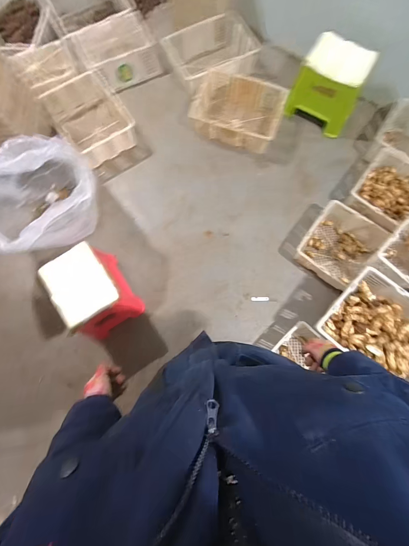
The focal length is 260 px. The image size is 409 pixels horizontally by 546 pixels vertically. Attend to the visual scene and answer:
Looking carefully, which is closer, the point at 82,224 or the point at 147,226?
the point at 82,224

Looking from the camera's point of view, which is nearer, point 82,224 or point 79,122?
point 82,224

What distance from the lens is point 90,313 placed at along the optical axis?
40.05 inches

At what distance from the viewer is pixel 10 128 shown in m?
1.238

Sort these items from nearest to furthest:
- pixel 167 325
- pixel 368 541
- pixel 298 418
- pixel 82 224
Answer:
1. pixel 368 541
2. pixel 298 418
3. pixel 82 224
4. pixel 167 325

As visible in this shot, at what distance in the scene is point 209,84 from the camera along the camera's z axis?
144.3cm

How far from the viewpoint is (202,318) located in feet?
4.246

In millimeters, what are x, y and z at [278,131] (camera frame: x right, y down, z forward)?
(404, -779, 1419)

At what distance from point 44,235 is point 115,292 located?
1.105 ft

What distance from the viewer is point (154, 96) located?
1.515 m

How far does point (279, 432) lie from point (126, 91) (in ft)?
6.128

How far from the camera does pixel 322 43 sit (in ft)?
4.261

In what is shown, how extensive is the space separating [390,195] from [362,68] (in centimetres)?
62.9

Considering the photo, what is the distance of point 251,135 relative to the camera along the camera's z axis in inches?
54.11

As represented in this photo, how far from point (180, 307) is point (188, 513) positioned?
117.1 cm

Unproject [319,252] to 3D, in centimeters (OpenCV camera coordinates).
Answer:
(59.2, -10.4, 133.2)

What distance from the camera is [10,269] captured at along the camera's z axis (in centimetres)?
131.0

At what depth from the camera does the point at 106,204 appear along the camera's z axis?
137.6cm

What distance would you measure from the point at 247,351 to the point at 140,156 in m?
1.346

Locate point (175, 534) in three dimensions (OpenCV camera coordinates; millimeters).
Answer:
(-15, 136, 134)

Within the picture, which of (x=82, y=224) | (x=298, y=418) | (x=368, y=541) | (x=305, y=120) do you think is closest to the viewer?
(x=368, y=541)

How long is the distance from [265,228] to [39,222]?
1.000 meters

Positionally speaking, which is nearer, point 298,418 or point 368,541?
point 368,541
